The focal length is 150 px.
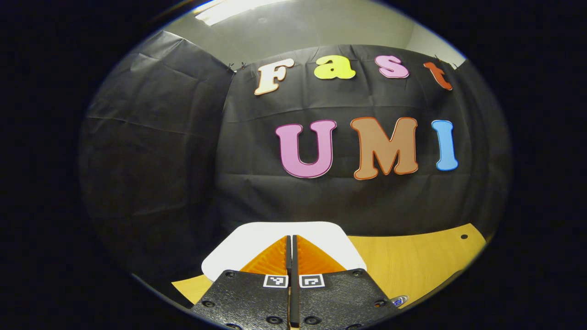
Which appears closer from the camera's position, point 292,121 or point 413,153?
point 413,153

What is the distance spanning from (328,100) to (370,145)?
0.324 metres

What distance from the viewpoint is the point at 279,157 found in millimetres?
745

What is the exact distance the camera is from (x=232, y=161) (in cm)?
82.0

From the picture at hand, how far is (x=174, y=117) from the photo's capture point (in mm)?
454

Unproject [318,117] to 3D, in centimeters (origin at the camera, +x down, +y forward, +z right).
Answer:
(-27.2, 66.4, 12.2)

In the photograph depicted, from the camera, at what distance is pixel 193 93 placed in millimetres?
534

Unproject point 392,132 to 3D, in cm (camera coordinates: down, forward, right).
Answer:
(-17.1, 52.5, 44.6)

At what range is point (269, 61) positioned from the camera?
747 mm

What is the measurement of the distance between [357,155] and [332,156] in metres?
0.116

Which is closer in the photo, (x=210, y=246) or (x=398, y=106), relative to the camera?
(x=398, y=106)

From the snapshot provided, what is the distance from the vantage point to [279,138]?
2.425 ft

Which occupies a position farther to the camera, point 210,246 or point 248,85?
point 248,85

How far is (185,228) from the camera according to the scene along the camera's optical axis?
522 mm

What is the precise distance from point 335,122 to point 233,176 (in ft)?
2.192

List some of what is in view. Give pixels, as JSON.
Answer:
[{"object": "garbage bin", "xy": [257, 238]}]

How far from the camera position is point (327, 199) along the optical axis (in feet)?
2.208

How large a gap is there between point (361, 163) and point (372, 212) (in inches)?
11.08
